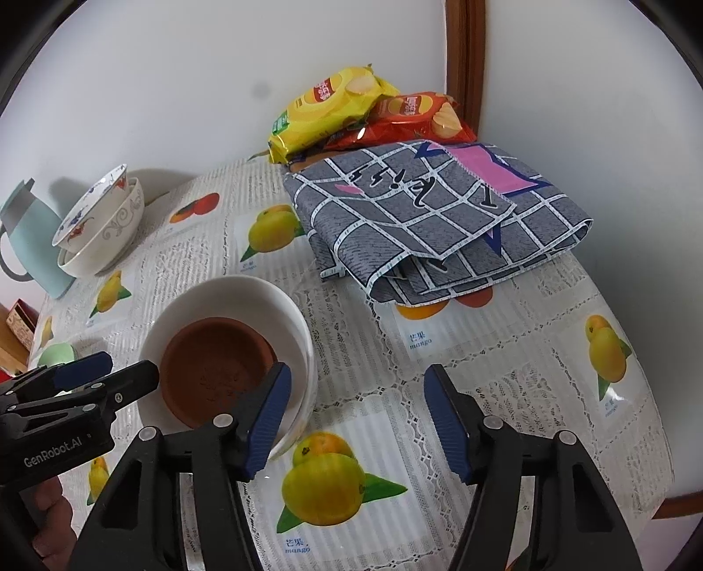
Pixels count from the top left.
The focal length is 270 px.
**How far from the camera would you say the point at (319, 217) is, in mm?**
193

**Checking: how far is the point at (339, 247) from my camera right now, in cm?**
17

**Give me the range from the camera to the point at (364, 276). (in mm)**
154

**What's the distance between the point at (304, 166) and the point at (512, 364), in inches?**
13

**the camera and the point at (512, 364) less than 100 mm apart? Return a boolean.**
false

